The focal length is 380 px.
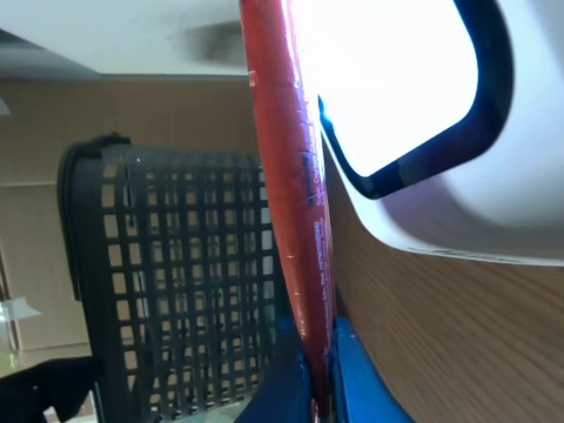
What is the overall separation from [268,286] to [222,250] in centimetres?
8.1

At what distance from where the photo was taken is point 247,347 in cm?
53.8

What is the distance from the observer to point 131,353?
18.87 inches

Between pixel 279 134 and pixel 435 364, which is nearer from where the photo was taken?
pixel 279 134

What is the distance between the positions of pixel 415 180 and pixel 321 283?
28 millimetres

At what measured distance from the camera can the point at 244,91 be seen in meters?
0.838

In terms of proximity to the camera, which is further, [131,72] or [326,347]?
[131,72]

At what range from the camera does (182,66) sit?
0.728 m

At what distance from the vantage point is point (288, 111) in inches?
2.83

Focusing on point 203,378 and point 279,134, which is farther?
point 203,378

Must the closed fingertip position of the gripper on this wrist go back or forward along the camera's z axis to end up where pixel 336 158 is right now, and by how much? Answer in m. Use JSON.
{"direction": "forward", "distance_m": 0.020}

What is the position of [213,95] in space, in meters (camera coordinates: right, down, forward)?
(-0.146, -0.249, 0.831)

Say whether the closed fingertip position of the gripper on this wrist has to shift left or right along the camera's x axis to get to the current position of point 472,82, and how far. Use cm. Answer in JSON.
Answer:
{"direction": "right", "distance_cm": 2.0}

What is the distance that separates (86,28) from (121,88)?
32.7 cm

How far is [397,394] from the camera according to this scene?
0.244 meters

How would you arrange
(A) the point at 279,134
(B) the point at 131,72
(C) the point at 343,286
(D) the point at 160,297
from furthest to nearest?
(B) the point at 131,72
(D) the point at 160,297
(C) the point at 343,286
(A) the point at 279,134

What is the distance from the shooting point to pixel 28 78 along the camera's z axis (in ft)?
2.569

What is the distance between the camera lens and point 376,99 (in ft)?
0.258

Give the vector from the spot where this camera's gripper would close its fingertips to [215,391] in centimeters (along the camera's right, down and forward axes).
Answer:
(-10.0, 22.0, 45.1)

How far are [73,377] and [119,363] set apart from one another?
0.195ft

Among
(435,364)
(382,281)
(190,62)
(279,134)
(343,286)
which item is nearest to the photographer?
(279,134)

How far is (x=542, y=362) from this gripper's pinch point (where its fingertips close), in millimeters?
88

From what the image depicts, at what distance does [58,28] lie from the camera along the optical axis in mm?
494

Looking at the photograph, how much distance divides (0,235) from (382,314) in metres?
0.873

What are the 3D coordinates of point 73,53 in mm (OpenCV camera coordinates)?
(-332, -253, 631)

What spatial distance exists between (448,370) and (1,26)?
0.589m

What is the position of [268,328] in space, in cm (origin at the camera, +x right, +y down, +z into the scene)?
(-1.8, 16.4, 53.9)
